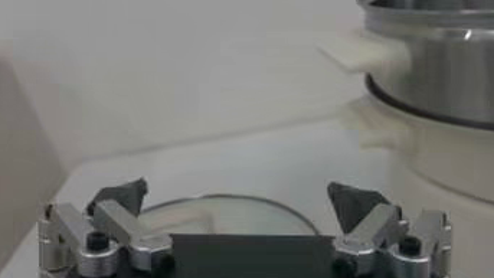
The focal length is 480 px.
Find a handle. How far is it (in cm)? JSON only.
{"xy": [382, 131], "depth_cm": 35.1}
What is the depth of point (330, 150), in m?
0.634
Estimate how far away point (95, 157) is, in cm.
77.5
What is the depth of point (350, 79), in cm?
72.2
